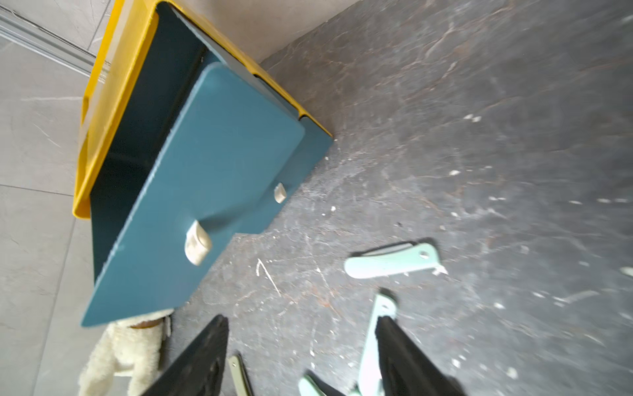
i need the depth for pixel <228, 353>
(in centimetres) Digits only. 37
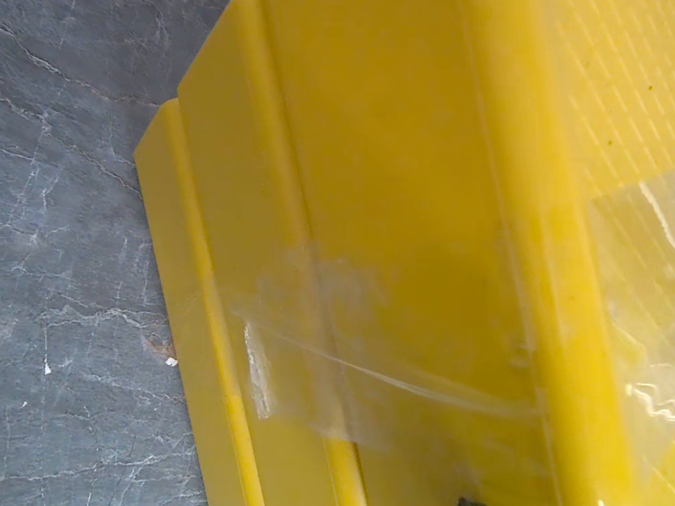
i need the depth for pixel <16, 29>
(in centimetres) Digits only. 24
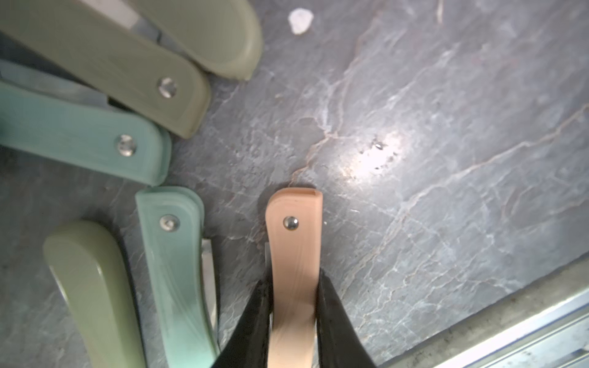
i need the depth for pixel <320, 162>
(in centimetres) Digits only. 8
